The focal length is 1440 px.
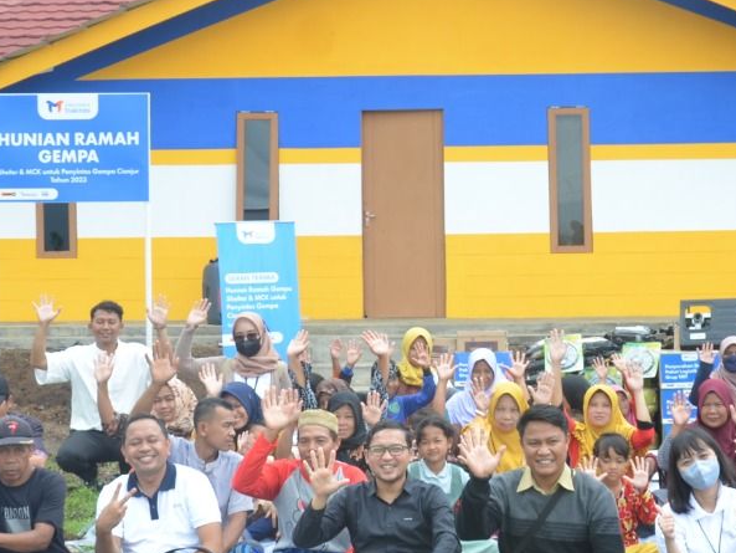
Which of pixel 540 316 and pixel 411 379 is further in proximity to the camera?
pixel 540 316

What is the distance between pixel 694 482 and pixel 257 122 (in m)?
9.43

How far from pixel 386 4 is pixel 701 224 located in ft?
13.9

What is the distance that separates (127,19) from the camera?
15480mm

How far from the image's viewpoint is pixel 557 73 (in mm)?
15553

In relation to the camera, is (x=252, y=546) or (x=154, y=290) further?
(x=154, y=290)

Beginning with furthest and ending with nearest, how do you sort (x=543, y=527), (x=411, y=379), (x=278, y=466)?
(x=411, y=379)
(x=278, y=466)
(x=543, y=527)

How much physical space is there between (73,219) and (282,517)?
28.9 ft

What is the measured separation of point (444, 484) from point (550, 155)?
7.88 meters

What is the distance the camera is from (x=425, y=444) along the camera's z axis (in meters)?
8.16

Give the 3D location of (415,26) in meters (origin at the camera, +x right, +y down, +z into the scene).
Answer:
(0.52, -2.75, 15.71)

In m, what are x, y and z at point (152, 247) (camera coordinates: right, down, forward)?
(-2.29, -0.32, 15.74)

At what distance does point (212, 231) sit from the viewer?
16154mm

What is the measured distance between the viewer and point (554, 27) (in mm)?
15532

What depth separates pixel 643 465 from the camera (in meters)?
7.70

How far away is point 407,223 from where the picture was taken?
52.0 ft

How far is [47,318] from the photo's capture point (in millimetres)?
10291

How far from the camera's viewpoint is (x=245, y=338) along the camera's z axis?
1121 cm

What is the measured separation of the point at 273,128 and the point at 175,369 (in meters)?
6.61

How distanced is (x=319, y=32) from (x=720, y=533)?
9.60m

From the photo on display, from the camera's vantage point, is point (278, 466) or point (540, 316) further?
point (540, 316)

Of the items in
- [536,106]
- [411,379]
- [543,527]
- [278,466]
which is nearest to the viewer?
[543,527]

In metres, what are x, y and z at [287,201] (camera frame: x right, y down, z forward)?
(-0.88, -0.83, 15.98)
